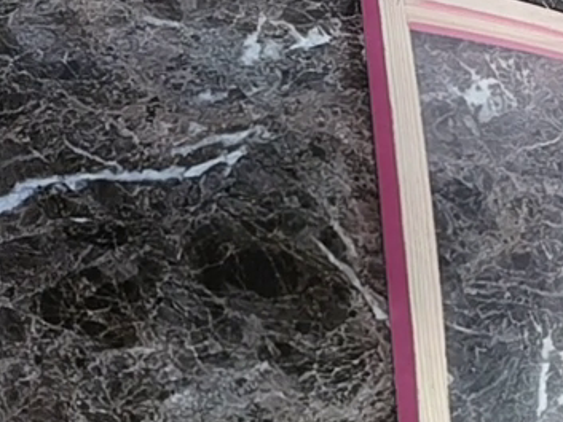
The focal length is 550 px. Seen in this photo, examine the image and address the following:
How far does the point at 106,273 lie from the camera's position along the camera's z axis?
0.198 metres

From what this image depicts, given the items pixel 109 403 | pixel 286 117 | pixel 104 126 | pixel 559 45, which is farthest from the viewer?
pixel 559 45

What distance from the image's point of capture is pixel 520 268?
24.2cm

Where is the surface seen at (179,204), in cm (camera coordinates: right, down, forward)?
(-4.0, -0.2, 21.1)

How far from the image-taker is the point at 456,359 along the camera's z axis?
0.224 m

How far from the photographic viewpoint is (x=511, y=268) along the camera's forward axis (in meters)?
0.241

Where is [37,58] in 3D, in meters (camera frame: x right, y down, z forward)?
(-0.103, -0.063, 0.209)

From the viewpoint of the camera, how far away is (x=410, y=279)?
20.9 centimetres

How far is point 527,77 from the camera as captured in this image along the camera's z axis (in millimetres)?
271

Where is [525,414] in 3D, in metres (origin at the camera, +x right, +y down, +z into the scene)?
(0.112, 0.096, 0.226)

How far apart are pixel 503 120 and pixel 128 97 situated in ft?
0.592

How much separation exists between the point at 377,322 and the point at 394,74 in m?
0.106

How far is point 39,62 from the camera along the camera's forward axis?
0.684 feet

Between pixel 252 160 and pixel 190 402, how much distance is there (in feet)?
0.322

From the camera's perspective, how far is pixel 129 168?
0.209m

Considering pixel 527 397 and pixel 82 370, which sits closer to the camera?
pixel 82 370

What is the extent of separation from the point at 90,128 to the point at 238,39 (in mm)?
75

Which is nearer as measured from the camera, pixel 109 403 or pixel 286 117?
pixel 109 403

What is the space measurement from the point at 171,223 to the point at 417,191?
0.099 metres

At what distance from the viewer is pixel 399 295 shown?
213 mm

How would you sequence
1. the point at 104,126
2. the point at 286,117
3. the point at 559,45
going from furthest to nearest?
the point at 559,45 → the point at 286,117 → the point at 104,126

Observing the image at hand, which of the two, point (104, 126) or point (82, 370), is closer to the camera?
point (82, 370)

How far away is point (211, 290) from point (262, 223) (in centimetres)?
3.3
